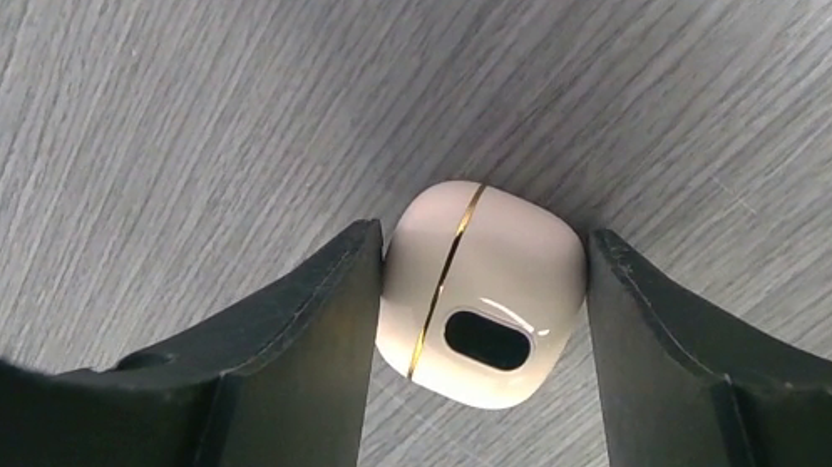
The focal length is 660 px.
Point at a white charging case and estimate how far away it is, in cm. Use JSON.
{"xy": [482, 295], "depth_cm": 13.5}
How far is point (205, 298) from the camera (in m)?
0.191
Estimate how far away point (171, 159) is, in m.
0.174
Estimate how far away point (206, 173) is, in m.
0.173
